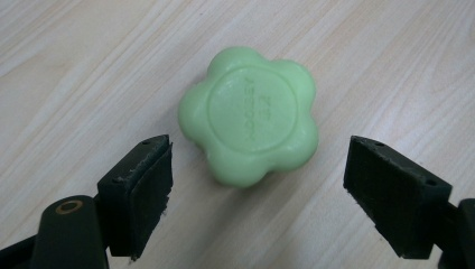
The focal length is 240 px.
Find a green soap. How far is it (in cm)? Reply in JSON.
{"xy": [244, 114], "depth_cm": 10.2}
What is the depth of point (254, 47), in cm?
14.5
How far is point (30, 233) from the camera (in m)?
0.128
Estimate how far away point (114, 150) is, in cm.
13.5
